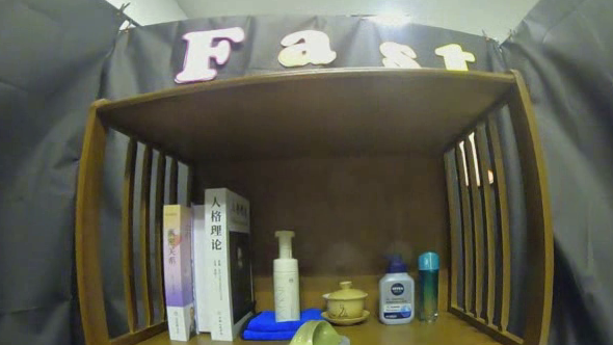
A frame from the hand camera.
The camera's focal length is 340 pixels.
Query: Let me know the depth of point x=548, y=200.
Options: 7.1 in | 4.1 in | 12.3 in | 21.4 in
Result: 12.3 in
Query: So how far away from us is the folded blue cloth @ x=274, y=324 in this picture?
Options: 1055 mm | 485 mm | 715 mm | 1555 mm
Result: 485 mm
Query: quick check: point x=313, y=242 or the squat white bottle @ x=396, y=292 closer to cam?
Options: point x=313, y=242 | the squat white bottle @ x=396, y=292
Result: the squat white bottle @ x=396, y=292
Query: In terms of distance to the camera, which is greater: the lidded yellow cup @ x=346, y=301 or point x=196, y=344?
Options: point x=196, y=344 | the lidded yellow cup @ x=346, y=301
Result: the lidded yellow cup @ x=346, y=301
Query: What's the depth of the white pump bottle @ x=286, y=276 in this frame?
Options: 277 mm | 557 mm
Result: 557 mm
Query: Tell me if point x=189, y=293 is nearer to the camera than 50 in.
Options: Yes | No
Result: Yes
